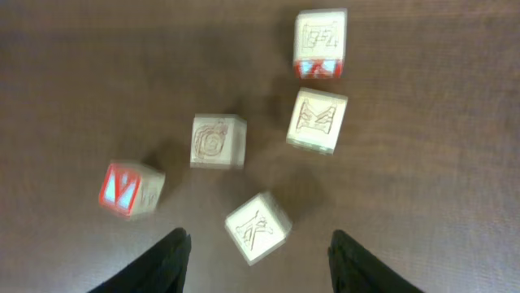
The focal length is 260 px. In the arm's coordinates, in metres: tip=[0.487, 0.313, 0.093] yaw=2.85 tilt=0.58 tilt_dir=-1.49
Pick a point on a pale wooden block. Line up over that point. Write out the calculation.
Pale wooden block: at (258, 224)
Where the gripper would land: (290, 208)
Gap right in the image ≈ -0.017 m
Gap up in the image ≈ -0.006 m
Image right, in the arm's axes = (cos(yaw), sin(yaw)) = (cos(2.85), sin(2.85)) = (-0.958, 0.287)
Image up, in the arm's axes = (-sin(yaw), cos(yaw)) = (-0.287, -0.958)
Move = gap right × image right + gap up × image up = -0.017 × (-0.958, 0.287) + (-0.006) × (-0.287, -0.958) = (0.018, 0.001) m
Goal = tip + move = (0.487, 0.313) + (0.018, 0.001) = (0.505, 0.314) m
Distance to move = √(0.018² + 0.001²) = 0.018 m
Already lined up (within 0.02 m)? 0.018 < 0.02, so yes
